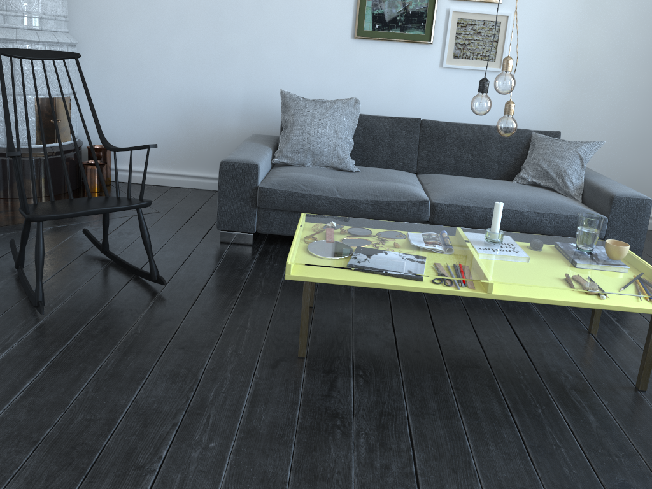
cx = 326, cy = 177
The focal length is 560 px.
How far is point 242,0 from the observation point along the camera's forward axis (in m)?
4.00

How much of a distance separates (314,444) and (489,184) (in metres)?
2.24

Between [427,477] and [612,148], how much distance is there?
3324mm

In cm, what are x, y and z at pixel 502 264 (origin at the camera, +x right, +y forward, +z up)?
(340, 1082, -168)

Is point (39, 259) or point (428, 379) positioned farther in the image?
point (39, 259)

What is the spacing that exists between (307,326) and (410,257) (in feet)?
30.6

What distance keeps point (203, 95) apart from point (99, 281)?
193 cm

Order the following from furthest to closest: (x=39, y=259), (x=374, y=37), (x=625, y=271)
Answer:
(x=625, y=271)
(x=374, y=37)
(x=39, y=259)

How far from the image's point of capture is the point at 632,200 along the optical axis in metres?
3.02

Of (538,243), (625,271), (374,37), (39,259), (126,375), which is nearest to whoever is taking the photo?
(126,375)

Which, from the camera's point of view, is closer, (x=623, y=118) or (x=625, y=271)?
(x=623, y=118)

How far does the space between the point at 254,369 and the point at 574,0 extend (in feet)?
11.0

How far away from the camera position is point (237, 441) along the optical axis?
1.61 metres

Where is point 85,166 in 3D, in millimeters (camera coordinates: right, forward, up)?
(-1683, 3927, 78)

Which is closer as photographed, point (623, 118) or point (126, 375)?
point (126, 375)

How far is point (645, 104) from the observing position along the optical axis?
4.03m

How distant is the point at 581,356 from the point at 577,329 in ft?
0.82

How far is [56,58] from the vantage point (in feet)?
9.15

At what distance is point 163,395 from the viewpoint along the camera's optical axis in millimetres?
1792

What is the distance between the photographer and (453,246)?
1129 centimetres

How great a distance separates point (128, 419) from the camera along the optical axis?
5.46ft

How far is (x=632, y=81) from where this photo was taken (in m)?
4.00

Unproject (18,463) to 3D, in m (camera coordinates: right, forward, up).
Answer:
(-0.80, 1.47, -0.75)
